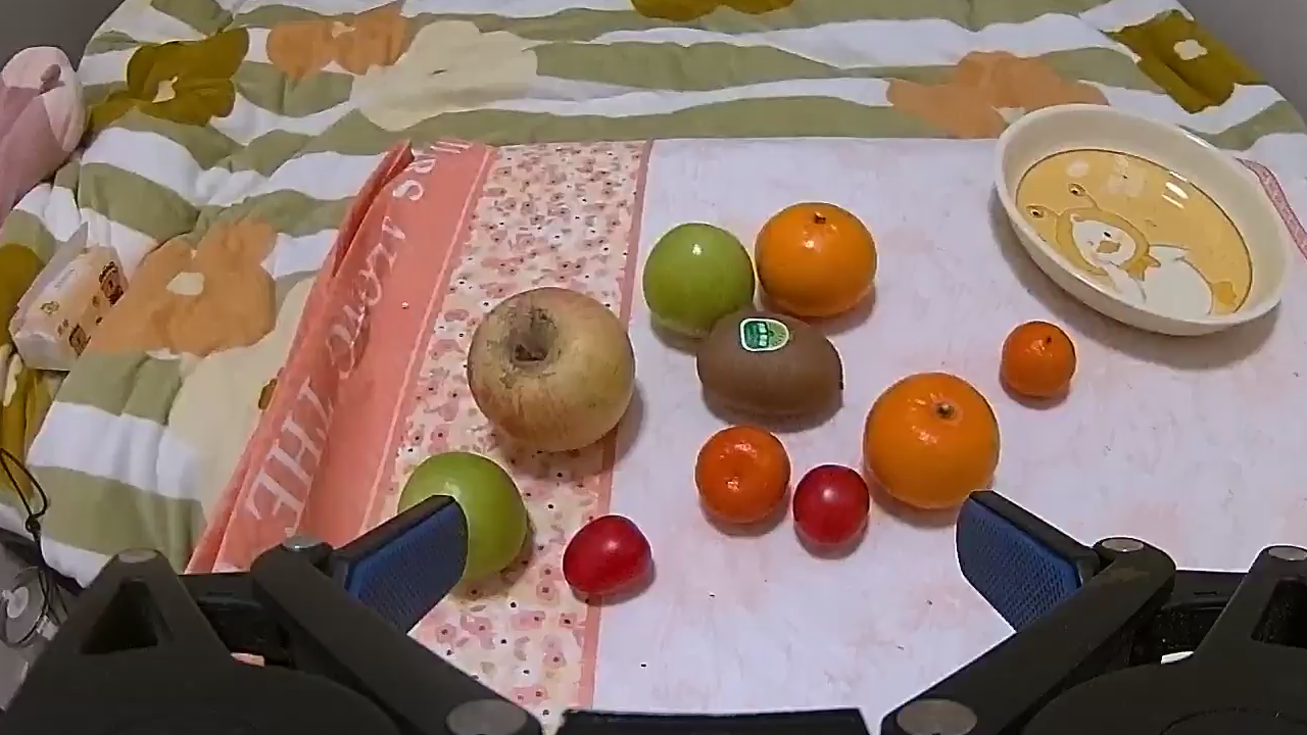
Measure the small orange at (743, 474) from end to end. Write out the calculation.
True size ≈ 3.9 cm
Endpoints: (743, 426), (743, 523)
Size in pixels = 523 − 426 = 97 px
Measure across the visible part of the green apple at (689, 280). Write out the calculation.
True size ≈ 5.3 cm
Endpoints: (649, 308), (743, 245)
Size in pixels = √((743 − 649)² + (308 − 245)²) = 113 px
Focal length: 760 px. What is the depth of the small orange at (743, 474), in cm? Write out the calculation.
Depth = focal length × true size / size in pixels = 760 × 3.9 / 97 = 30.6 cm
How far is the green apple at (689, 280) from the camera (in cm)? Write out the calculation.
Depth = focal length × true size / size in pixels = 760 × 5.3 / 113 = 35.6 cm
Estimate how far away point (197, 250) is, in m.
0.747
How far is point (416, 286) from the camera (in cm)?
41.8
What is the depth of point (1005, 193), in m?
0.395
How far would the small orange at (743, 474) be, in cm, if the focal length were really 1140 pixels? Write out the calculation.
Depth = focal length × true size / size in pixels = 1140 × 3.9 / 97 = 45.8 cm
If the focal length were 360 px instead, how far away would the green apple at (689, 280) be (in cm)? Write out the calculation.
Depth = focal length × true size / size in pixels = 360 × 5.3 / 113 = 16.9 cm
